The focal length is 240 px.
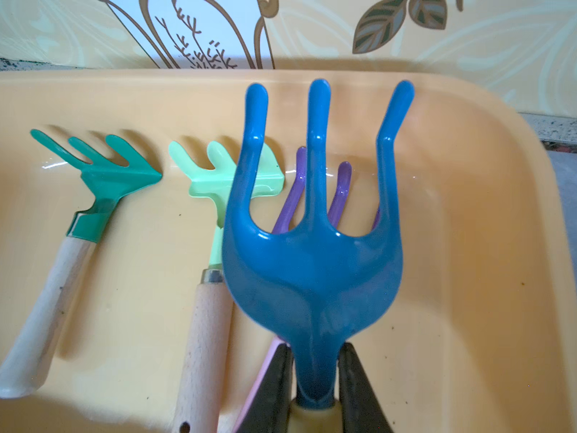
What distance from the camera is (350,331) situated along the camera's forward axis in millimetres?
84

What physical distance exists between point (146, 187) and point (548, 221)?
243 mm

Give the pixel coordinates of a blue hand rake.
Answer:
(312, 270)

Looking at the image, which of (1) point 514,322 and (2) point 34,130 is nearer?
(1) point 514,322

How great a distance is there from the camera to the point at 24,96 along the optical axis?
6.34 inches

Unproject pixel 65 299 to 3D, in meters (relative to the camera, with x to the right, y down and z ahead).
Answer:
(-0.148, 0.051, 0.175)

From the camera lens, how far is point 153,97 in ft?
0.490

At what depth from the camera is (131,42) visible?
23.1 centimetres

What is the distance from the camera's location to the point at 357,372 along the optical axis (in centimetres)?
7.4

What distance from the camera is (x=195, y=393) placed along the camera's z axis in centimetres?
13.4

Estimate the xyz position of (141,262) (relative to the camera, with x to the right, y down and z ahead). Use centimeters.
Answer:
(-10.6, 3.2, 18.7)

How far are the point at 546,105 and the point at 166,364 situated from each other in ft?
1.065

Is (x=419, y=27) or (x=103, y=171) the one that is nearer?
(x=419, y=27)

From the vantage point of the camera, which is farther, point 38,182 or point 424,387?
point 38,182

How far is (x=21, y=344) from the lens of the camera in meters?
0.165

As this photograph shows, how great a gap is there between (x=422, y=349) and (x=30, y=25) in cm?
41.2

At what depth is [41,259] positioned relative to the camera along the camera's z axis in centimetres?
20.6

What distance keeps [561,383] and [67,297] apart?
10.25 inches
